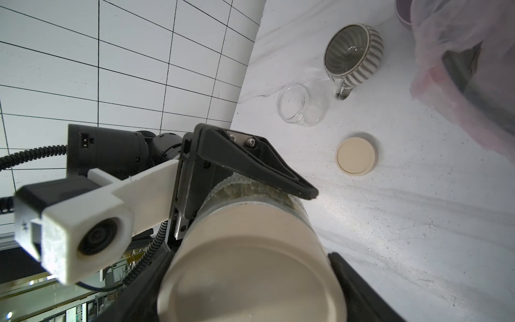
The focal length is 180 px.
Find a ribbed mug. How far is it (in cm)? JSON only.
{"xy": [352, 54], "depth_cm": 38.5}
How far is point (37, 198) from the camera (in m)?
0.087
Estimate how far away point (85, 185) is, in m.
0.102
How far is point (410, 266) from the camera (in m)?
0.331
